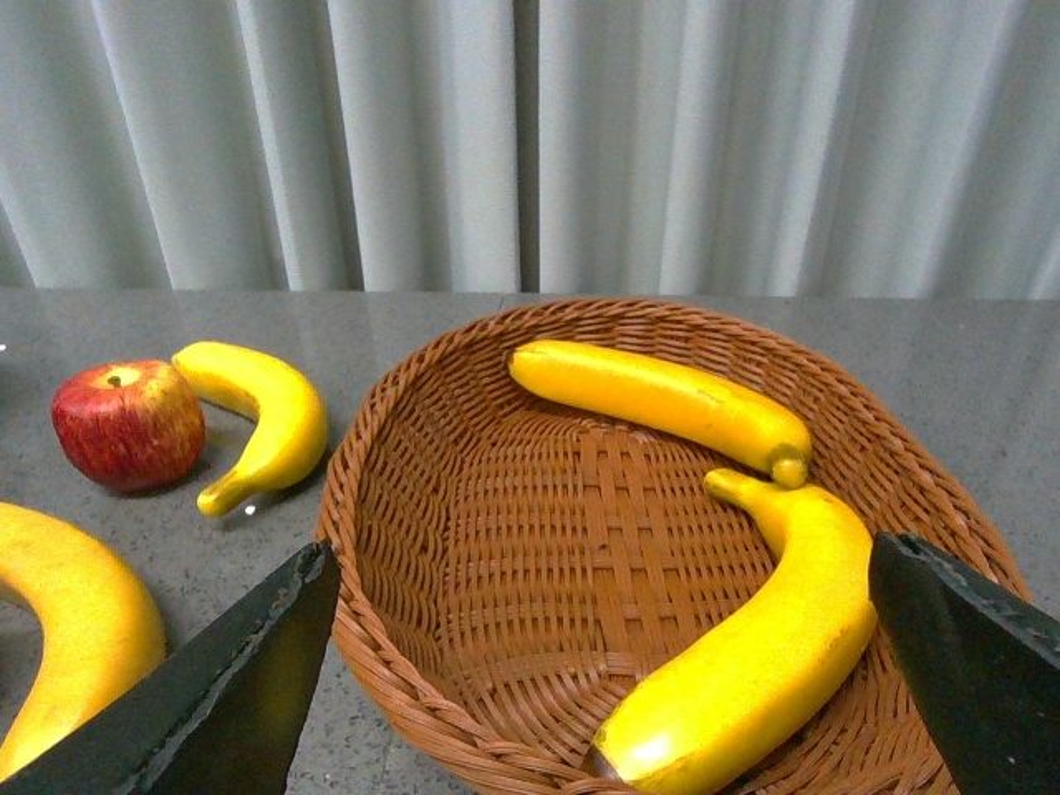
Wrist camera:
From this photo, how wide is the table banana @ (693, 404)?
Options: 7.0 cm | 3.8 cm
3.8 cm
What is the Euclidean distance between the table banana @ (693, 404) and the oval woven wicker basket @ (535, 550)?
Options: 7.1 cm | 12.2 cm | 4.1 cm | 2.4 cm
12.2 cm
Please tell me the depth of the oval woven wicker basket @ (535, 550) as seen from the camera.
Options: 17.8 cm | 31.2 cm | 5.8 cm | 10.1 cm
31.2 cm
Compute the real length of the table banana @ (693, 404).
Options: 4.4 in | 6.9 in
6.9 in
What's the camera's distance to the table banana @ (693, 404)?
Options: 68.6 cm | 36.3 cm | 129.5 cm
36.3 cm
